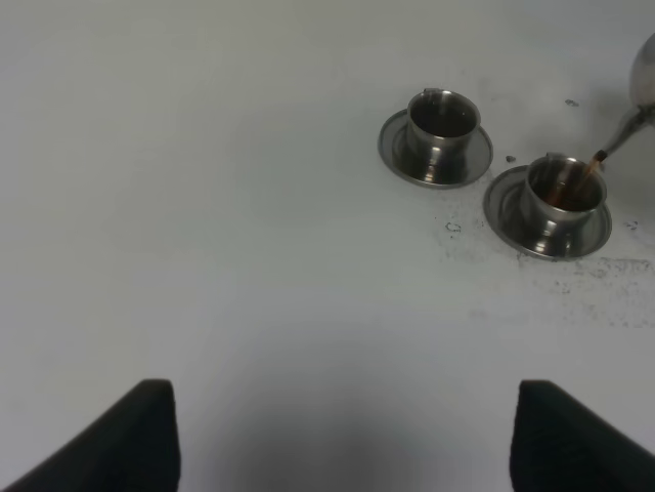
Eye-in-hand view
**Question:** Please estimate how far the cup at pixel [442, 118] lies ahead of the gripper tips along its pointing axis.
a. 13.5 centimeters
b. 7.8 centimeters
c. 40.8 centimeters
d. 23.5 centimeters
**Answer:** c

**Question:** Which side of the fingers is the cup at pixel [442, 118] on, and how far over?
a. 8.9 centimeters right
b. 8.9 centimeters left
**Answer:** a

